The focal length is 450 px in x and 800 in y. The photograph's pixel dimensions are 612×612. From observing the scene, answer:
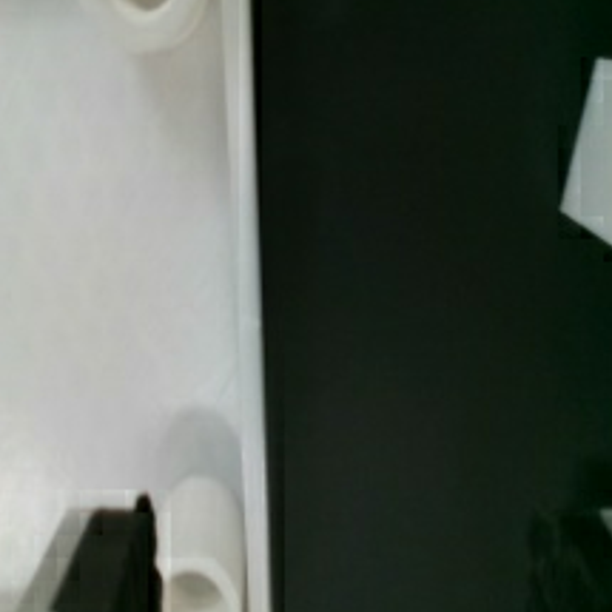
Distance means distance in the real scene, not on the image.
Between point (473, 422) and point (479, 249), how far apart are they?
4.0cm

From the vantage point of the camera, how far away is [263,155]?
0.489 feet

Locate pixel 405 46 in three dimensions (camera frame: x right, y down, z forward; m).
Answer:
(0.033, -0.048, 0.147)

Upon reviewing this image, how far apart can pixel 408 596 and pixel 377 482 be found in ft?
0.117

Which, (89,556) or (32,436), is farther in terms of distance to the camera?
(32,436)

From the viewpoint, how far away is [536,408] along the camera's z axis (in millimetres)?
180

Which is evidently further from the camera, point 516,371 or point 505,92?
point 516,371

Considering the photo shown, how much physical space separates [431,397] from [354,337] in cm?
3.4

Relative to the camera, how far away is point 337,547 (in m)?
0.182

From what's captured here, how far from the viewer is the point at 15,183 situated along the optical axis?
14.3cm

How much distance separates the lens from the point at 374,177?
0.155 m

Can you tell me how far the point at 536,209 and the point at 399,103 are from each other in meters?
0.057

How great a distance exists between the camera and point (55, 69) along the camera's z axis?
13.8 centimetres

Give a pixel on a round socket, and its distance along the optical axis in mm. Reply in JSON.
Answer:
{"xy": [212, 553], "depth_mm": 153}

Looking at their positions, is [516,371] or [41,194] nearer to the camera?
[41,194]

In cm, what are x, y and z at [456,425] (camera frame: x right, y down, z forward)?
(6.0, 2.7, 17.8)

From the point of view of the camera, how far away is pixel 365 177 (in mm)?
154

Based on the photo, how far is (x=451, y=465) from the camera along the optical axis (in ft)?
0.594
